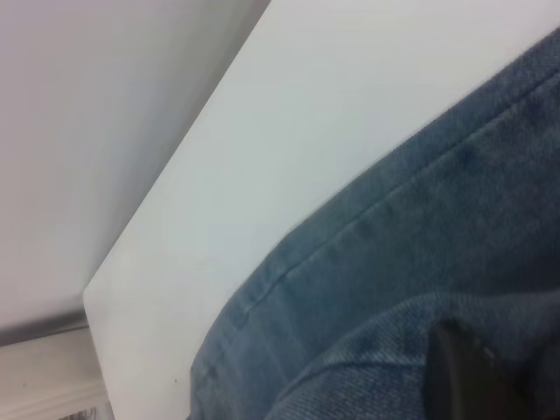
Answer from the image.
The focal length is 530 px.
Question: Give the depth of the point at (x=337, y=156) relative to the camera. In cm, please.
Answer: It's roughly 26.3 centimeters from the lens.

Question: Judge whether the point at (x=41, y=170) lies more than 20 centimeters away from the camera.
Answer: yes

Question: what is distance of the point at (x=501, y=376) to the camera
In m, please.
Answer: It's roughly 0.100 meters from the lens.

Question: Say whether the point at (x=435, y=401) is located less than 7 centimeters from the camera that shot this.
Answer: no

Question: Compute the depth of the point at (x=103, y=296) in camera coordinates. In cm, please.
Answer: About 72.1 centimeters.

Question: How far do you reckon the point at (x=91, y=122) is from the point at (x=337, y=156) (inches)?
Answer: They're about 9.3 inches apart.

